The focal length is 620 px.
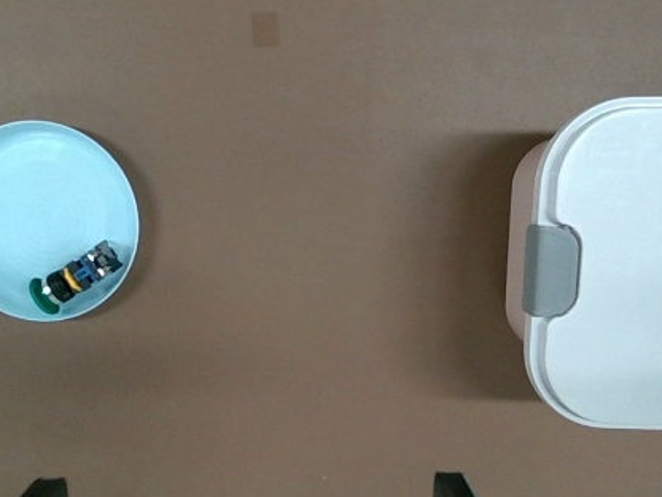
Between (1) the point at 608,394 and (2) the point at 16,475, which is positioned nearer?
(1) the point at 608,394

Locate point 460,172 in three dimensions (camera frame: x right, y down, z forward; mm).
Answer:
(119, -70, 581)

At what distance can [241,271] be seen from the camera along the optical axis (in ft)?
1.918

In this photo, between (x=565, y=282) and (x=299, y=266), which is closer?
(x=565, y=282)

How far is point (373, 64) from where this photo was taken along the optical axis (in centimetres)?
56.3

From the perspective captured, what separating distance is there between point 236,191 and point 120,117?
12.7cm

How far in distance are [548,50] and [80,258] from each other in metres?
0.463

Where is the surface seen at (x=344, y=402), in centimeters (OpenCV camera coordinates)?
(1.2, 15.1, 60.8)

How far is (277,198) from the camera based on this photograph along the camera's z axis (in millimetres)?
576

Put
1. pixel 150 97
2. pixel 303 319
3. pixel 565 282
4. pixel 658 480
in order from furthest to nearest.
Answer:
pixel 658 480 > pixel 303 319 > pixel 150 97 > pixel 565 282

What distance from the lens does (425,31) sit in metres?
0.562

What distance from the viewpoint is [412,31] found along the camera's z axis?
56.1 cm

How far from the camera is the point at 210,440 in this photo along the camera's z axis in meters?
0.607

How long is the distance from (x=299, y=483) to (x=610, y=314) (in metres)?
0.342

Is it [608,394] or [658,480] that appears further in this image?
[658,480]

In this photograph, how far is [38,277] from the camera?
0.554m

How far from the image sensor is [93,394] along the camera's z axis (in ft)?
1.952

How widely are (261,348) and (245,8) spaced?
0.315 metres

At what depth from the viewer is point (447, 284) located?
0.596m

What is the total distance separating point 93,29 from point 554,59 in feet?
1.376

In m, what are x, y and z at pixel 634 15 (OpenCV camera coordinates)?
(0.271, -0.210, 0.569)

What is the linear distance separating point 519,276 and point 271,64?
0.933 feet

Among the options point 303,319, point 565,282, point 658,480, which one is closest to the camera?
point 565,282
